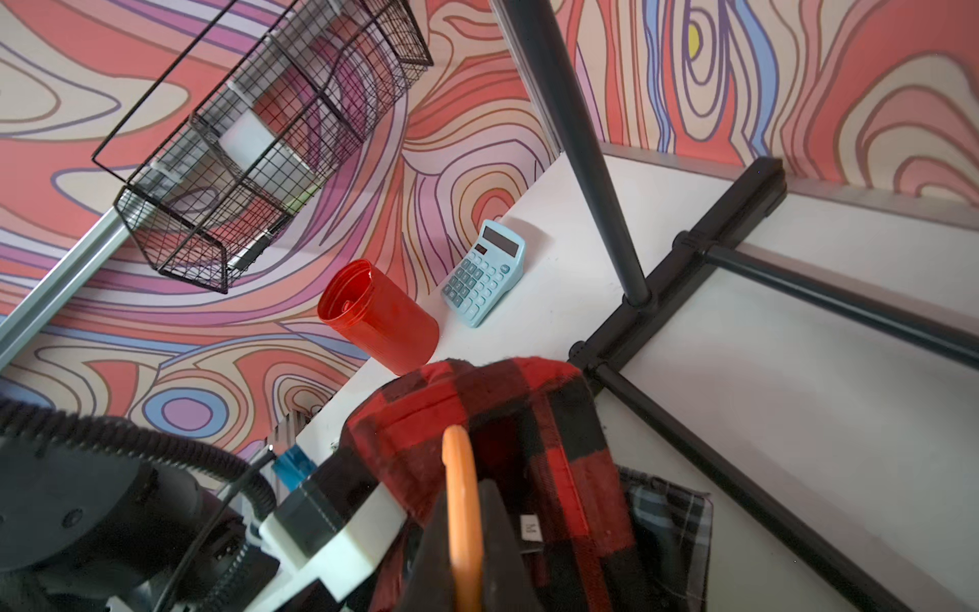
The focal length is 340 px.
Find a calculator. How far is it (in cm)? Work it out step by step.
Position in the image: (487, 273)
Edges: (460, 315), (513, 232)
Size in pixels = √((513 − 460)² + (315 − 232)²) = 98 px
Actual size ≈ 14.4 cm
Distance = focal length × actual size / size in pixels = 340 × 14.4 / 98 = 50.0 cm
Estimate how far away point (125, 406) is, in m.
0.54
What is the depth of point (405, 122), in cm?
54.8
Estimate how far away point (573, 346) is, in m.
0.37
